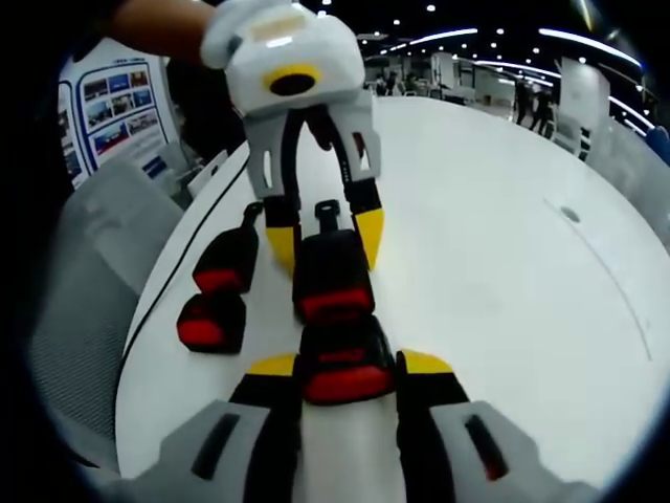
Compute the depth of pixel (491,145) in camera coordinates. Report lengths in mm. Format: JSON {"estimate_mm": 393}
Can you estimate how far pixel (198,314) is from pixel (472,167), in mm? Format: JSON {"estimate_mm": 410}
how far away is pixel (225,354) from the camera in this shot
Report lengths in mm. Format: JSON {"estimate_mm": 138}
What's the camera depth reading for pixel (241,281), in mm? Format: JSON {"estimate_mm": 166}
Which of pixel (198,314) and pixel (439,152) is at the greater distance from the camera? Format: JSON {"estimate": "pixel (439,152)"}
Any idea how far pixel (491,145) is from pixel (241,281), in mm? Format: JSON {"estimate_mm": 574}
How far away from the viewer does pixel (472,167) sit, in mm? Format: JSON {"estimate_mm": 302}
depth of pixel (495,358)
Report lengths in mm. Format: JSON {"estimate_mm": 109}
